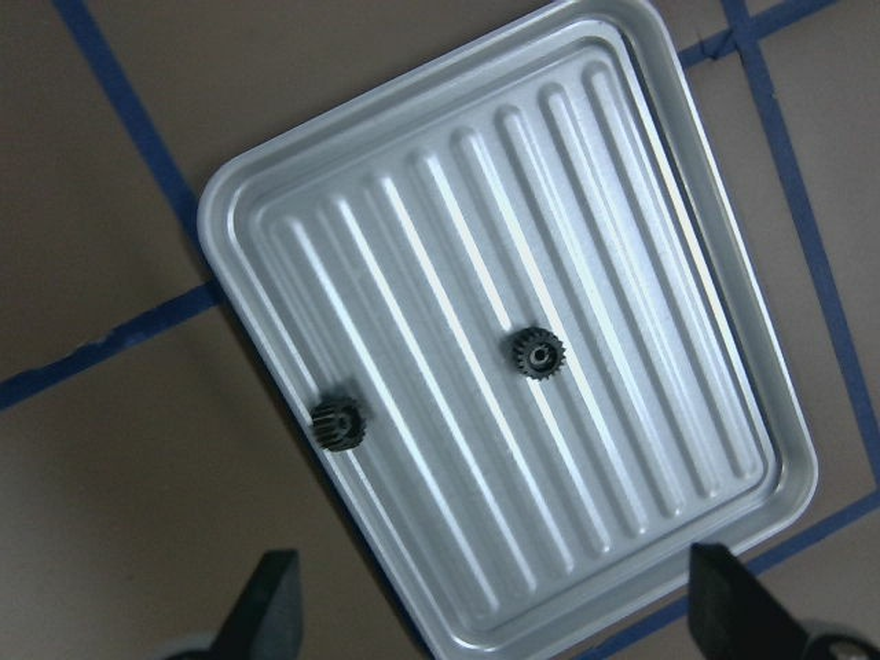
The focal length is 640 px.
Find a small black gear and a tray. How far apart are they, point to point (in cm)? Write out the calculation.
Small black gear: pixel (539, 351), depth ≈ 27.7 cm
Tray: pixel (527, 182), depth ≈ 26.7 cm
Gap in the image plane ≈ 7.1 cm
Depth gap = 27.7 - 26.7 = 1.0 cm
Total distance = sqrt(gap in the image plane^2 + depth gap^2) = sqrt(7.1^2 + 1.0^2) = 7.2 cm
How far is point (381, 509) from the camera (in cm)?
28.1
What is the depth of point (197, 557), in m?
0.279
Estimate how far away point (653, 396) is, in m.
0.295
